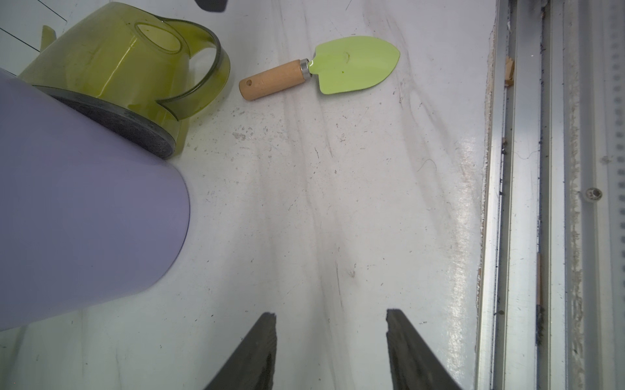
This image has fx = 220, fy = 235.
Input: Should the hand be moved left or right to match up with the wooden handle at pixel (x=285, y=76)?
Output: Left.
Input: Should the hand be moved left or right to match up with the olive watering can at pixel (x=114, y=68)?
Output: Left.
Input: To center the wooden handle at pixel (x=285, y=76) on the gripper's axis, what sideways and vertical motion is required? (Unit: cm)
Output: Left 4.1 cm and up 9.0 cm.
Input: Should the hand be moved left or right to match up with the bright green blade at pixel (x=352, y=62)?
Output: Right.
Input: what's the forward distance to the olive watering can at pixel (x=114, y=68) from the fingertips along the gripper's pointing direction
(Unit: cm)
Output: 16.3 cm.
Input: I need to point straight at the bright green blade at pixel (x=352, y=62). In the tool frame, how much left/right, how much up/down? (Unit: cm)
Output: Right 3.4 cm and up 10.2 cm.
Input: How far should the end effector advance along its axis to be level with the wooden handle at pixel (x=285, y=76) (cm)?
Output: 21.3 cm.
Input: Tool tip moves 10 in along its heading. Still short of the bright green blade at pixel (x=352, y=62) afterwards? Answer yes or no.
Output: No.
